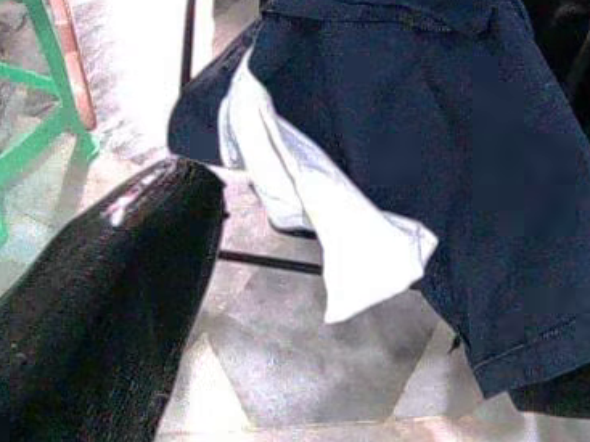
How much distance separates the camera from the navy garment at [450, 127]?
35.3 centimeters or so.
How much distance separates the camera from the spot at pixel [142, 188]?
8.7 centimeters or so.
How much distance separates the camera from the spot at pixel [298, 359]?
93.5 centimeters or so.
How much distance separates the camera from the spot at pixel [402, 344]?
95.2 centimeters or so.
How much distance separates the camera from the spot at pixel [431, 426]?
86.6 centimeters or so.
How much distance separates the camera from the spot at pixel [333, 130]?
37.4 centimeters or so.
